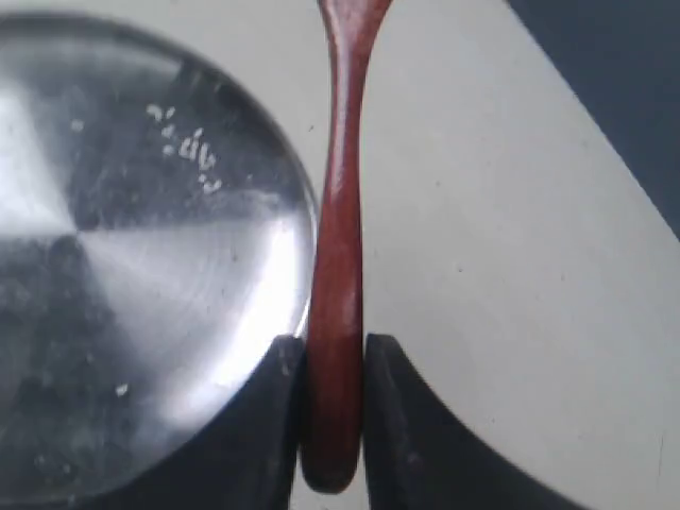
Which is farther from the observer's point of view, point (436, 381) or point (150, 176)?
point (436, 381)

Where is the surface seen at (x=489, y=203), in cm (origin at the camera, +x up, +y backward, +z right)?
(1.8, -31.6, 9.1)

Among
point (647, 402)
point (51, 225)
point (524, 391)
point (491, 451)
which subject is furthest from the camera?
point (647, 402)

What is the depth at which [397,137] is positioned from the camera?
11.95 inches

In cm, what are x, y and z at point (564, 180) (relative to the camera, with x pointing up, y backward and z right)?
(3.6, -35.4, 15.2)

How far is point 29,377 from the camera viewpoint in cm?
18.7

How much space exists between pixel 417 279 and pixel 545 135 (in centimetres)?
16.0

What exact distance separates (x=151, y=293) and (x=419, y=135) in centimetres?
17.8

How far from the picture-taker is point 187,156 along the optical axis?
23.9cm

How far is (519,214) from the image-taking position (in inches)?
12.77

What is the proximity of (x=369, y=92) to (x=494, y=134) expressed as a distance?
0.091m

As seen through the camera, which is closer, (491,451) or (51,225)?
(491,451)

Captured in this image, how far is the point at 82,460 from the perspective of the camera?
0.590 feet

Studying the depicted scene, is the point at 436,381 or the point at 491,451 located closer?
the point at 491,451

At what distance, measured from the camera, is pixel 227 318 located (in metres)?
0.220

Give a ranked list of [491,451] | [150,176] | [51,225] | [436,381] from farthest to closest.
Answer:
[436,381], [150,176], [51,225], [491,451]

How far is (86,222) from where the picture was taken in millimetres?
214

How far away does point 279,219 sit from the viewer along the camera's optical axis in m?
0.241

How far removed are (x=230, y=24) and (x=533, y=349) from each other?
9.58 inches

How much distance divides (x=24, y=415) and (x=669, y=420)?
13.64 inches

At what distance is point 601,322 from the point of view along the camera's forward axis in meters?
0.325

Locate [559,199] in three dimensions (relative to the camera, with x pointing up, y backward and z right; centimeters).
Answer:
(2.2, -34.5, 14.4)

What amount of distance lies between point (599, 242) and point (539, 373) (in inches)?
4.33
